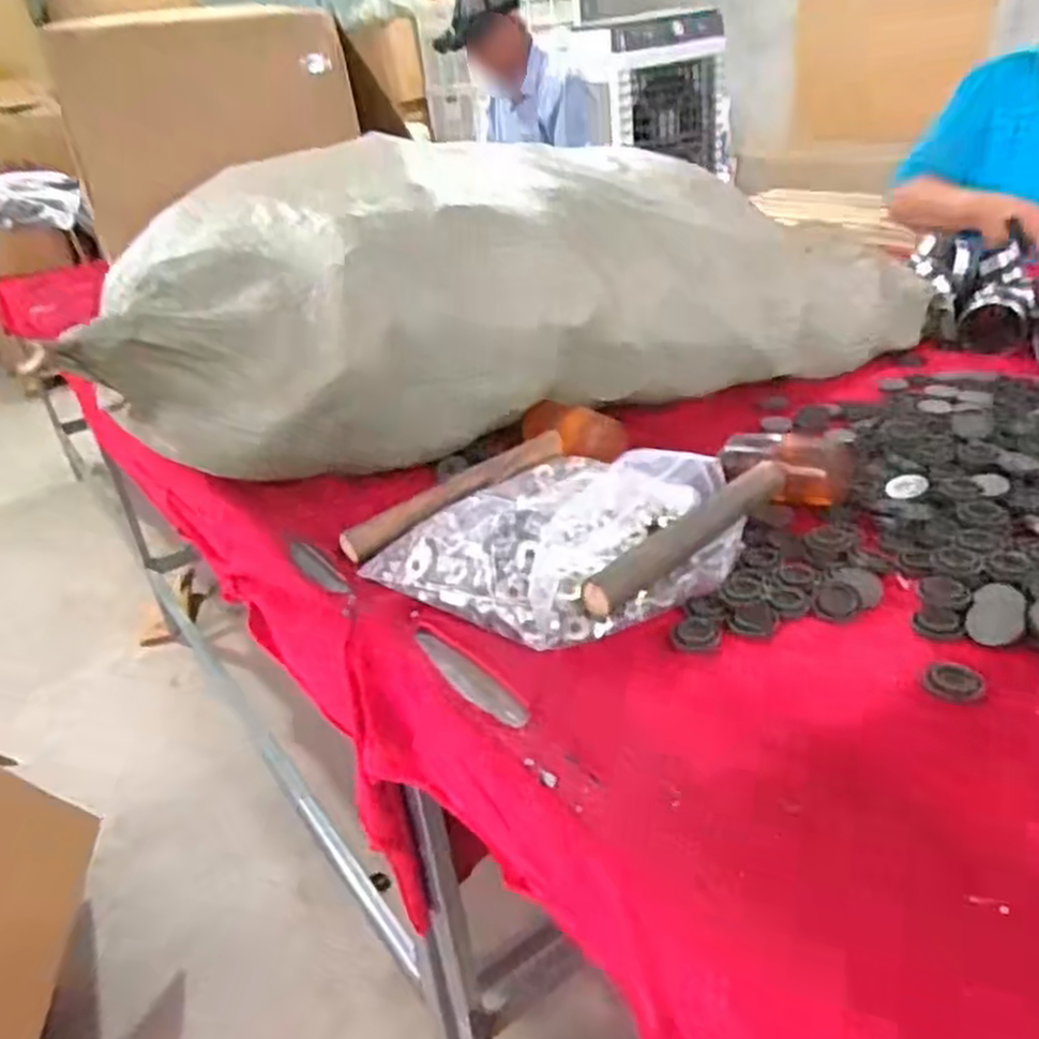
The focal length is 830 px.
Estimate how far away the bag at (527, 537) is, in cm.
63.4
